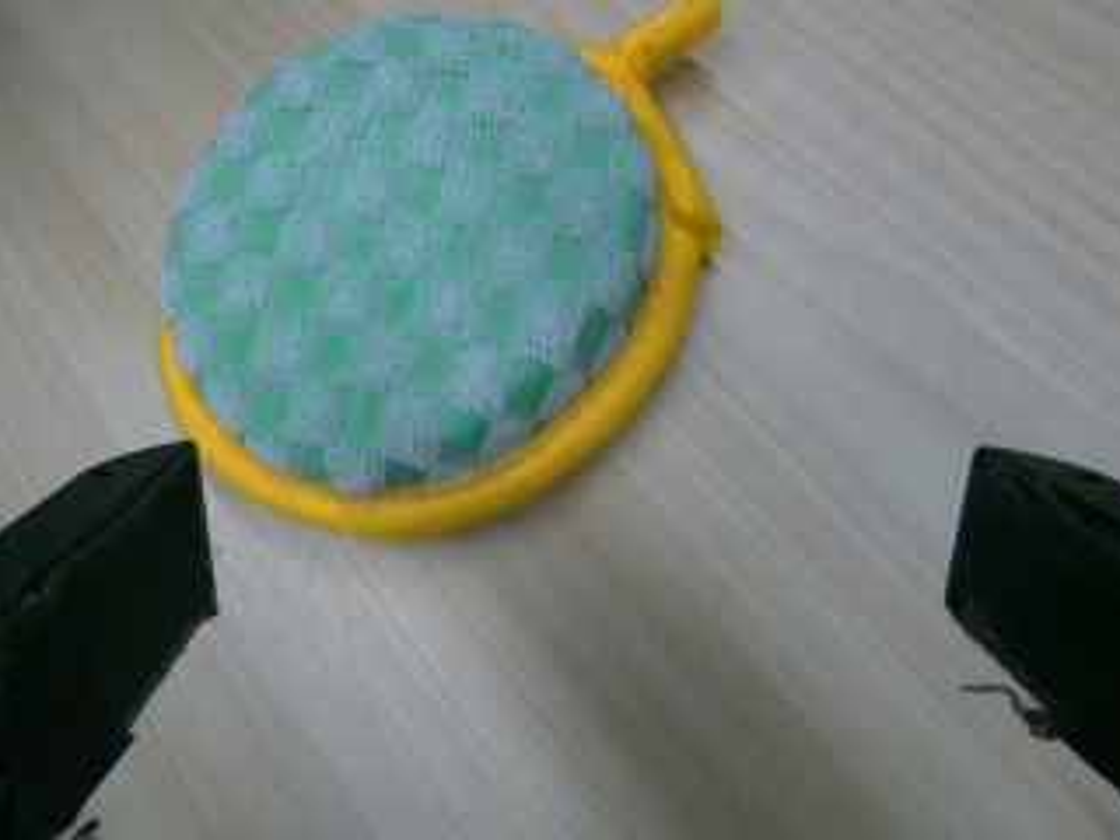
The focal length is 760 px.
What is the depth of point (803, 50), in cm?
18.2
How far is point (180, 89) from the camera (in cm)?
21.2
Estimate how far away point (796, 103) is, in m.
0.18
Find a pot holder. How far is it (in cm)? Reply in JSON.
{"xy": [446, 232], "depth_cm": 15.7}
